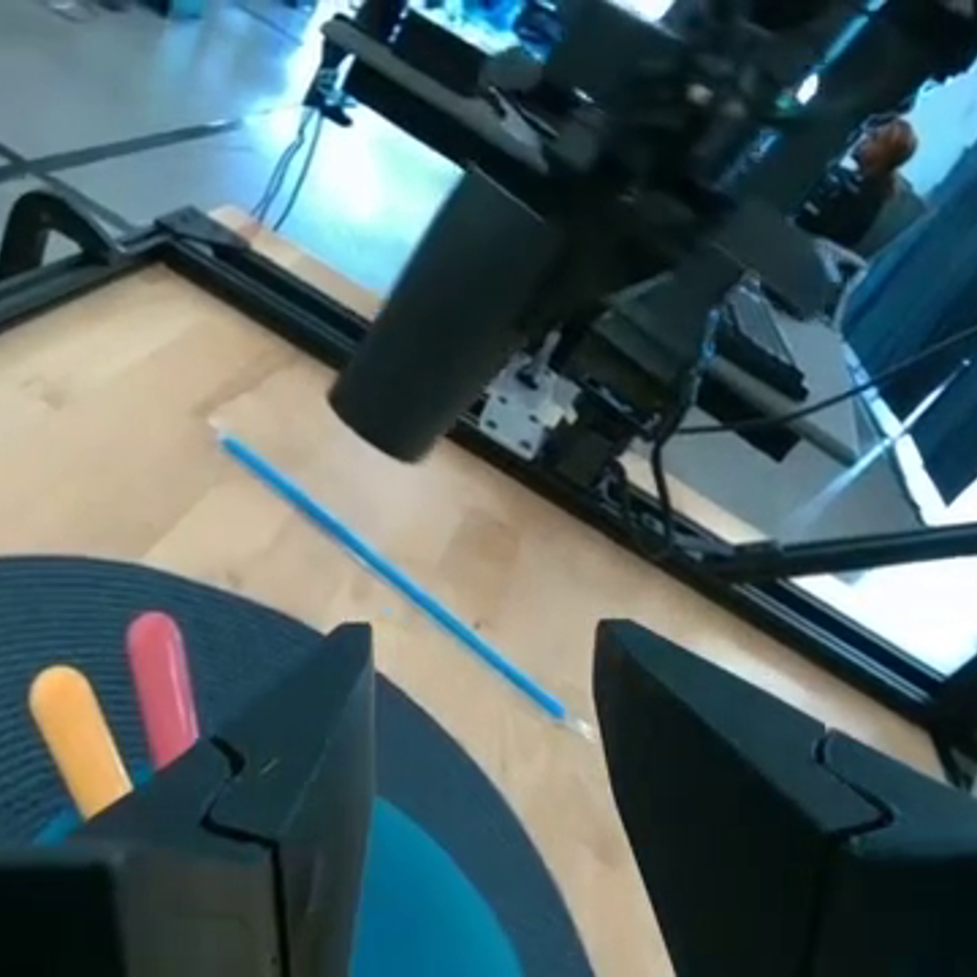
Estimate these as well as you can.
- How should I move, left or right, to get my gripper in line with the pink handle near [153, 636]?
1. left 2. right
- 1. left
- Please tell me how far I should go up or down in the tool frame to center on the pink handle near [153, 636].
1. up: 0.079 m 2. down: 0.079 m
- 2. down: 0.079 m
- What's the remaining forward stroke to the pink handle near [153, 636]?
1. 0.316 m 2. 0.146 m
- 2. 0.146 m
